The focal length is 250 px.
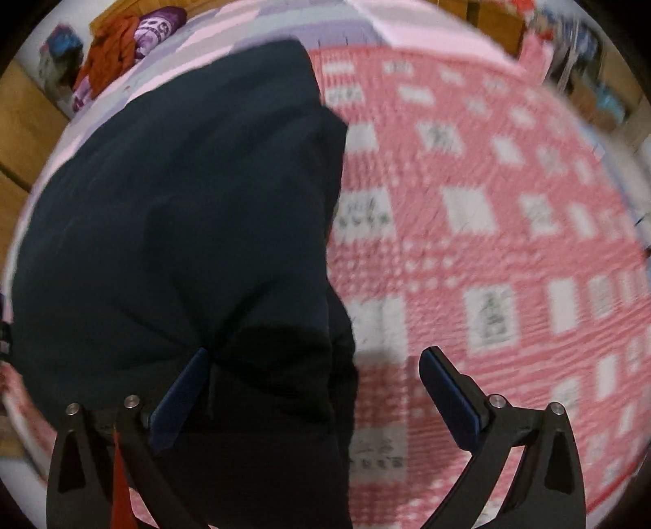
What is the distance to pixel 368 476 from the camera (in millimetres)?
116

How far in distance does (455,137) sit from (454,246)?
0.13m

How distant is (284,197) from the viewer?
0.418ft

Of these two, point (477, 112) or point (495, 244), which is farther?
point (477, 112)

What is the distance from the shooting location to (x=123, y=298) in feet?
0.36

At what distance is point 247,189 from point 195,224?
0.03 m

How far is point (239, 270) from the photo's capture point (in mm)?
117

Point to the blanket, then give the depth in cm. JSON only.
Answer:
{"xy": [488, 227], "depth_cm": 15.9}

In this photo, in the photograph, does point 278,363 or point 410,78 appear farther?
point 410,78

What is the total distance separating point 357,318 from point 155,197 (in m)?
0.15

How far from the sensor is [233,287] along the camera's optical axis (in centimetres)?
11.5

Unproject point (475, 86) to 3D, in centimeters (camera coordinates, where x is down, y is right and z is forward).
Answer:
(-26.9, 22.3, 22.6)

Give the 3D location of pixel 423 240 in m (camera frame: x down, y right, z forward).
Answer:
(-0.024, 0.073, 0.164)

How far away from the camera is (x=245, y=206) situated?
0.12 metres

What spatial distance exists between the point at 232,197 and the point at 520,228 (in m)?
0.21

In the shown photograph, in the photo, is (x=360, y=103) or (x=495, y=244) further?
(x=360, y=103)

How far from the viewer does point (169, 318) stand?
0.11m

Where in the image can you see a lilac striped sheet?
(252, 24)

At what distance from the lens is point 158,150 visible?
132 mm
